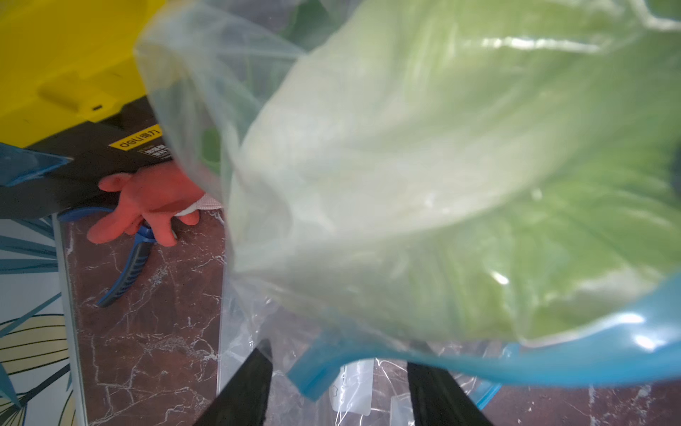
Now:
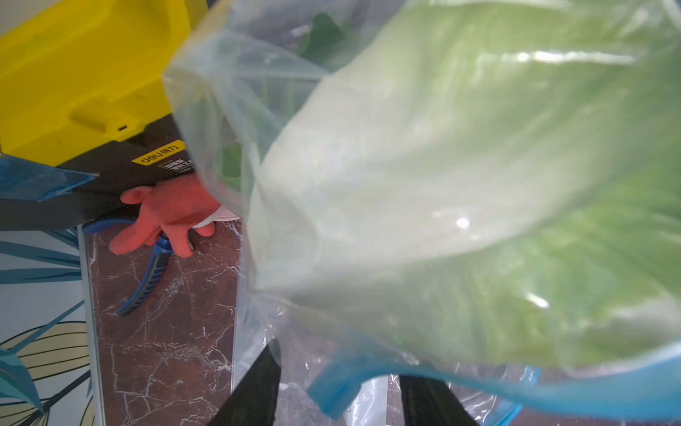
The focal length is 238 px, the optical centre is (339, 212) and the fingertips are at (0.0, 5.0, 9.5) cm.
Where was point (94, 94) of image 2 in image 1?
[65, 70]
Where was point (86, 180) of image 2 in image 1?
[59, 164]
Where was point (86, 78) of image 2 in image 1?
[55, 52]
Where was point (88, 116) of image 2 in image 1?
[58, 93]
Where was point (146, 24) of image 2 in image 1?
out of view
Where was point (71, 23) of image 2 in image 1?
out of view
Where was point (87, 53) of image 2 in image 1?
[55, 24]
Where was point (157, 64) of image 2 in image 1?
[133, 39]
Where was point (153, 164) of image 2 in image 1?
[132, 149]
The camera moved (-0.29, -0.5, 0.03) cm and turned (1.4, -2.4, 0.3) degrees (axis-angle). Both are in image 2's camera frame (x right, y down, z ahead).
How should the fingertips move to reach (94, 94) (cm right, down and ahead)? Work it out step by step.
Match in image 1: (65, 70)
Lens distortion: small
Corrected for the turn = (65, 70) rotated by (-1.4, 2.4, -0.3) degrees = (90, 85)
Disparity in y = 85 - 94 = -9 px, too small to triangulate
Depth by eye: about 13.8 cm
Right of the camera: about -14.2 cm
Down from the camera: about -6.4 cm
From the fingertips = (right, down, depth) - fingertips = (-14.2, -6.4, 13.8) - (0.0, 5.0, 9.5) = (-14.2, -11.4, 4.3) cm
If I closed now, would that point be between the fingertips? no
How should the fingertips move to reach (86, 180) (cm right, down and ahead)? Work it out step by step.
Match in image 1: (59, 164)
Lens distortion: small
Corrected for the turn = (59, 164) rotated by (-1.4, 2.4, -0.3) degrees = (83, 173)
Disparity in y = 173 - 180 = -7 px, too small to triangulate
Depth by eye: about 20.2 cm
Right of the camera: about -21.6 cm
Down from the camera: about -2.5 cm
From the fingertips = (right, down, depth) - fingertips = (-21.6, -2.5, 20.2) - (0.0, 5.0, 9.5) = (-21.6, -7.5, 10.7) cm
If I closed now, would that point be between the fingertips? no
